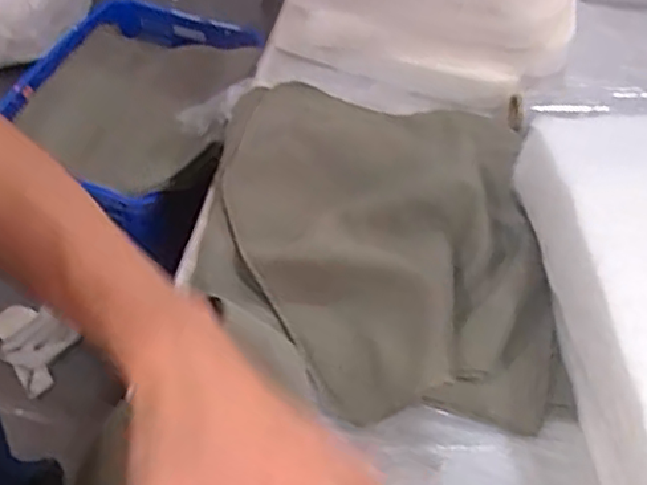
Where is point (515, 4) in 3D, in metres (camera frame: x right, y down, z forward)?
(0.285, -0.354, 1.132)

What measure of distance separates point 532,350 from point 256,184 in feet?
1.478

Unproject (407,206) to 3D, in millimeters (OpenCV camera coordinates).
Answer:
(114, -49, 1027)

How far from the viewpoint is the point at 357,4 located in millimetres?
1180

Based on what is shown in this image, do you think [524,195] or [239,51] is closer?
[524,195]

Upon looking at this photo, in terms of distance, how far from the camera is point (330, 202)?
1.035 meters

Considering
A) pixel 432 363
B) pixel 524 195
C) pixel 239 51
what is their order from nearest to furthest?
pixel 432 363 < pixel 524 195 < pixel 239 51

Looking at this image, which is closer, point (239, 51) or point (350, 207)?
point (350, 207)

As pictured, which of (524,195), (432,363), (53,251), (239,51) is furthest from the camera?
(239,51)

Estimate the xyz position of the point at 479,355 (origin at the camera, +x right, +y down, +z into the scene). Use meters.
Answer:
(0.188, 0.137, 0.918)

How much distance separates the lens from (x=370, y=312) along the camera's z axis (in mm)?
879

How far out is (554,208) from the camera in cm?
89.6

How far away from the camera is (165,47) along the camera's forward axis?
187.8cm

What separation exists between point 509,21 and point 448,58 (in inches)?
4.29

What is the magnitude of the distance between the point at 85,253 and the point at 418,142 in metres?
0.752

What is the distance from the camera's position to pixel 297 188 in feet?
3.499

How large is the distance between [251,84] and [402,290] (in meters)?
0.548

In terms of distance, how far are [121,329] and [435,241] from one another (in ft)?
2.138

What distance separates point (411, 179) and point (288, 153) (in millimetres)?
191

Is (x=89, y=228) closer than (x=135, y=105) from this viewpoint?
Yes

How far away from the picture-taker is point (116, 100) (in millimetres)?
1779

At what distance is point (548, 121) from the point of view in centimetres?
105.4

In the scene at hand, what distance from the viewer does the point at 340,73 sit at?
1318 millimetres
